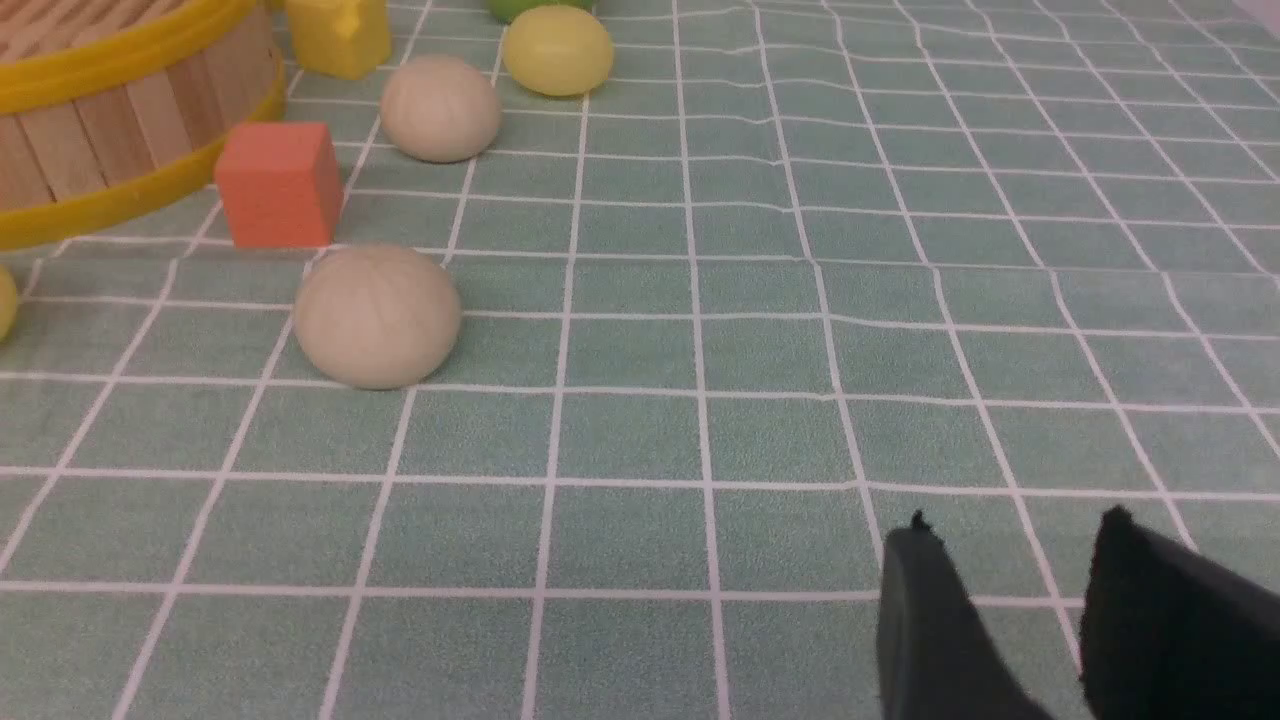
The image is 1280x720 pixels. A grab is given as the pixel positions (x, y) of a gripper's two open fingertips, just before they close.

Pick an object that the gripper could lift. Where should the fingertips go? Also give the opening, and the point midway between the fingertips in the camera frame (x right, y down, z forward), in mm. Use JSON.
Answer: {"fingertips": [[213, 205], [363, 206]], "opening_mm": 56, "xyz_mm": [-144, -66, 355]}

